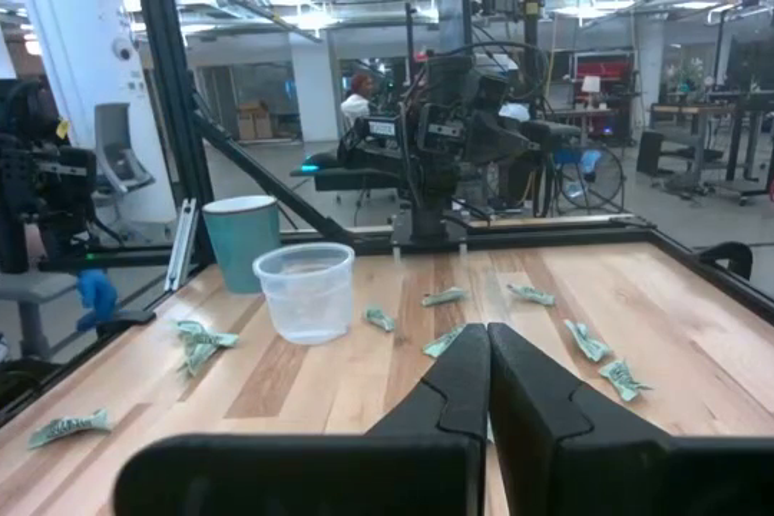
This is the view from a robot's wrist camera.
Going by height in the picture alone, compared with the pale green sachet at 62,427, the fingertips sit higher.
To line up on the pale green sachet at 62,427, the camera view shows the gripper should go down.
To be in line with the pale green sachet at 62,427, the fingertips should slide 0.313 m left.
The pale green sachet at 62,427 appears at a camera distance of 0.366 m.
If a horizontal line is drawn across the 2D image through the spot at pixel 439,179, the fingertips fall below it.
